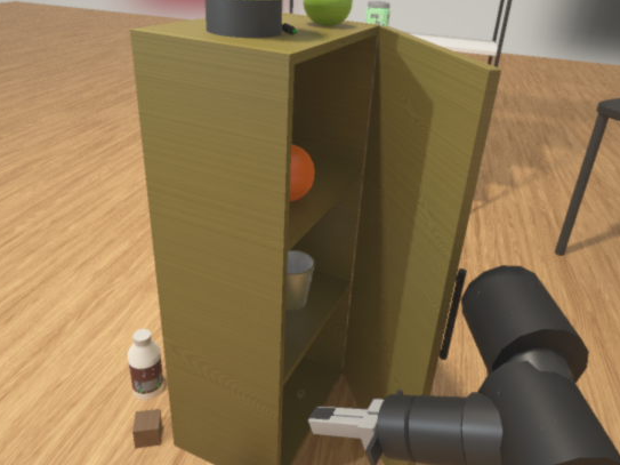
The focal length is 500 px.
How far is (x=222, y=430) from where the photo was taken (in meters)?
0.807

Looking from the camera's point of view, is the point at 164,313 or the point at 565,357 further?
the point at 164,313

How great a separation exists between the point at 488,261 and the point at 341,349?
2.077ft

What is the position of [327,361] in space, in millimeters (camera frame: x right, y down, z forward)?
(36, 260, 1036)

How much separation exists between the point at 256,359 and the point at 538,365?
1.185 ft

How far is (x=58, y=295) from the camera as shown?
3.988 feet

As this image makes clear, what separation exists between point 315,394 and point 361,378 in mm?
103

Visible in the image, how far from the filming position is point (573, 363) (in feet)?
1.713

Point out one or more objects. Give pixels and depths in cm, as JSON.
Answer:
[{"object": "cube", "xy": [147, 429], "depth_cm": 86.8}, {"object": "bottle", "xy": [145, 366], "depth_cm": 92.8}, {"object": "cup", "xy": [298, 280], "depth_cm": 80.1}]

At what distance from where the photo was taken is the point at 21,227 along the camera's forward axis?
1463mm

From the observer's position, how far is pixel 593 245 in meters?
1.531

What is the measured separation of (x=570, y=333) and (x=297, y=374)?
2.032 feet

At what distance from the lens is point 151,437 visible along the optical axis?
2.873 feet

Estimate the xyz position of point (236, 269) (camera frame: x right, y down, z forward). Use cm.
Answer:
(-9.1, 4.5, 63.6)

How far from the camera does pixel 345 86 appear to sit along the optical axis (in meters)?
0.752

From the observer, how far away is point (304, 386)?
3.261 ft

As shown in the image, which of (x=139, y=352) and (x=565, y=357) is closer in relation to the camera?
(x=565, y=357)

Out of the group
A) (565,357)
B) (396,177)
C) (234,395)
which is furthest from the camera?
(234,395)
